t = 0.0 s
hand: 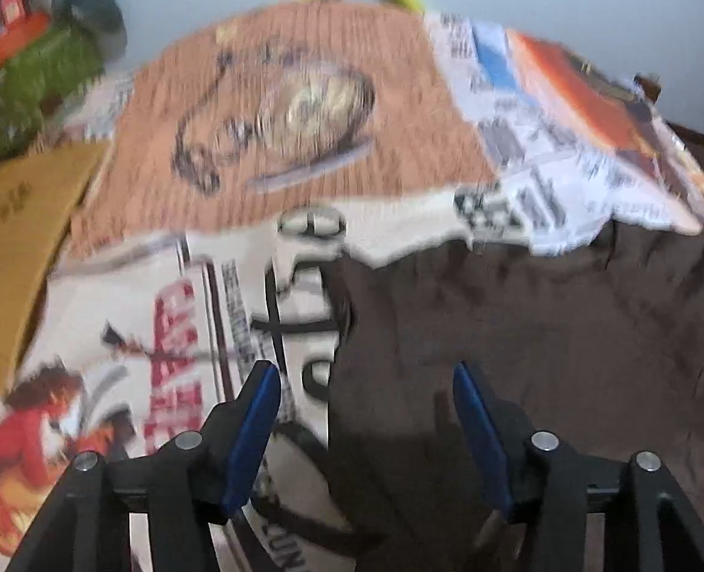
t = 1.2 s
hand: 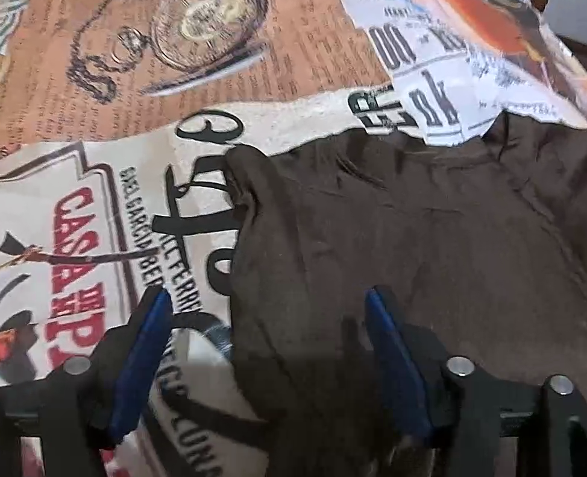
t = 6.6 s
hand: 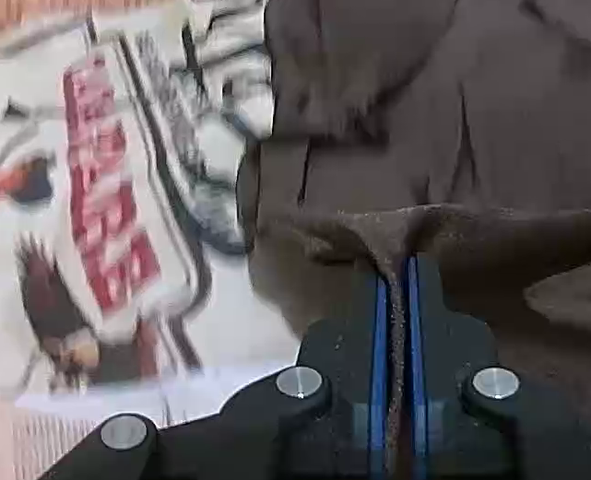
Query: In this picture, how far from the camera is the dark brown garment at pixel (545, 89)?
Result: 25.8cm.
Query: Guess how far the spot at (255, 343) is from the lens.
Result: 23.2cm.
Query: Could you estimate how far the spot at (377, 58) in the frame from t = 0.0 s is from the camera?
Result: 37.8cm.
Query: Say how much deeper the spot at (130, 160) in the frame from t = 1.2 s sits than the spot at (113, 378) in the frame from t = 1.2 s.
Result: 20.2cm.
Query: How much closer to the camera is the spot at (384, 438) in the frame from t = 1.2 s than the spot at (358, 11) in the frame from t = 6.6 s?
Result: 17.4cm.
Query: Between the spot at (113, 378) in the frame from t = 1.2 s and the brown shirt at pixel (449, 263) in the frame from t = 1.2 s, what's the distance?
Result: 15.1cm.
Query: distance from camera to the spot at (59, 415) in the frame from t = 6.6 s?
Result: 23.4cm.
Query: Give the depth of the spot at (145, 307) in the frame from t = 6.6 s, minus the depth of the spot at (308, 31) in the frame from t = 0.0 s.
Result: -15.3cm.
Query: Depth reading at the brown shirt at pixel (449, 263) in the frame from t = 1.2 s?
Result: 16.7cm.
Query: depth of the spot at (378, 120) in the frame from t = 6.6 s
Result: 25.8cm.
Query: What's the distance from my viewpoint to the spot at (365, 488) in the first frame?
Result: 13.4cm.
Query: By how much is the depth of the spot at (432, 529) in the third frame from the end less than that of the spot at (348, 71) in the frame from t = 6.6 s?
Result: 15.2cm.
